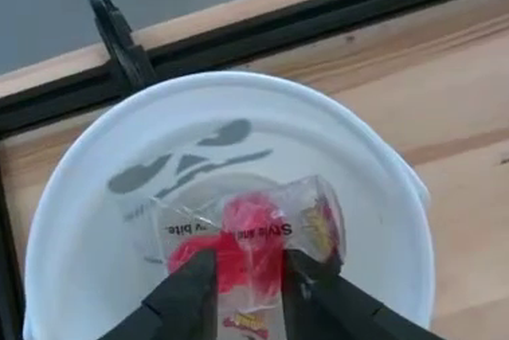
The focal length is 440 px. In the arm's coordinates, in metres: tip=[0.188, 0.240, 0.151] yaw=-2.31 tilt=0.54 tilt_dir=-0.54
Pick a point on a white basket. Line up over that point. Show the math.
White basket: at (371, 192)
Spot straight below the gripper: (262, 275)
Error right in the picture ~ 0.046 m
Error up in the picture ~ 0.033 m
Picture right, in the arm's axes = (cos(yaw), sin(yaw)) = (cos(-2.31), sin(-2.31)) = (-0.674, -0.739)
Picture up, in the arm's axes = (-sin(yaw), cos(yaw)) = (0.739, -0.674)
Move = error right * picture right + error up * picture up = 0.046 * (-0.674, -0.739) + 0.033 * (0.739, -0.674) = (-0.007, -0.056) m
Target = tip + move = (0.188, 0.240) + (-0.007, -0.056) = (0.181, 0.184) m
Length of the move = sqrt((-0.007)**2 + (-0.056)**2) = 0.056 m
Lined up before the move (within 0.02 m)? 0.056 >= 0.02, so no
